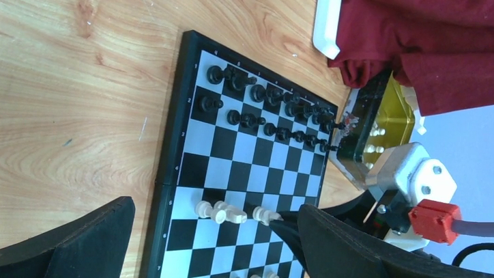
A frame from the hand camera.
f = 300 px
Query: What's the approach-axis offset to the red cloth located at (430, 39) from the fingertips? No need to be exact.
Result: The red cloth located at (430, 39) is 29 cm ahead.
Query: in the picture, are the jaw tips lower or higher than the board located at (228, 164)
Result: In the picture, the jaw tips appear lower than the board located at (228, 164).
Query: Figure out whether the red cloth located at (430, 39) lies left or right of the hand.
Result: From what I can see, right.
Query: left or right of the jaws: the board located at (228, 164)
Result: Right!
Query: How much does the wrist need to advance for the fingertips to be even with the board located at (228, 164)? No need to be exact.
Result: Around 12 cm forward.
